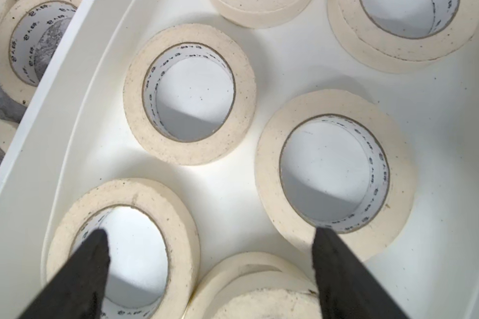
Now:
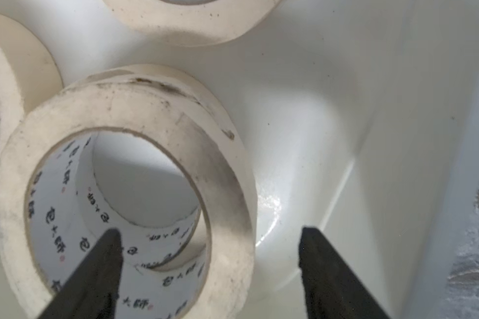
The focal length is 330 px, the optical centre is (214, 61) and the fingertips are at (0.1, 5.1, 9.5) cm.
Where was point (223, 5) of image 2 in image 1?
[350, 239]
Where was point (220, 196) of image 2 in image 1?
out of view
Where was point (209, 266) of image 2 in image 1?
out of view
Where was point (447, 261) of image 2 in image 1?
out of view
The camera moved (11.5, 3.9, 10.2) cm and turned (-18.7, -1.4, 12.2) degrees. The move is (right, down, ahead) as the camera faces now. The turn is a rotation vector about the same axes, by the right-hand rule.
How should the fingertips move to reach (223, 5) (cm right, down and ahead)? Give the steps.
Match in image 1: (350, 239)
Lens distortion: small
Without the rotation = (350, 239) rotated by (18.7, 1.4, -12.2) degrees = (367, 89)
Shift in x = 367 − 223 = 144 px
Pixels from centre = 367 − 214 = 153 px
Depth = (focal length × move right − pixels from centre × move ahead) / shift = (330 × 11.5 − 153 × 10.2) / 144 = (3795 − 1560.6) / 144 = 2234.4 / 144 = 15.5 cm
Right of the camera = (x − centre x) × depth / focal length = (223 − 214) × 15.5 / 330 = 0.4 cm
Down from the camera = (y − centre y) × depth / focal length = (5 − 61) × 15.5 / 330 = -2.6 cm
Offset = (right, down, depth) − fingertips = (0.4, -2.6, 15.5) − (0.1, 5.1, 9.5) = (0.3, -7.7, 6.0) cm
Would closing now pinch that exact spot? no
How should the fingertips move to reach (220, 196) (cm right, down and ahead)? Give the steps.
Match in image 1: out of view, so can't triangulate
Depth by eye ≈ 12.3 cm
Right of the camera ≈ 0.2 cm
Down from the camera ≈ 4.7 cm
Offset = (right, down, depth) − fingertips = (0.2, 4.7, 12.3) − (0.1, 5.1, 9.5) = (0.1, -0.4, 2.8) cm
Would closing now pinch that exact spot? no
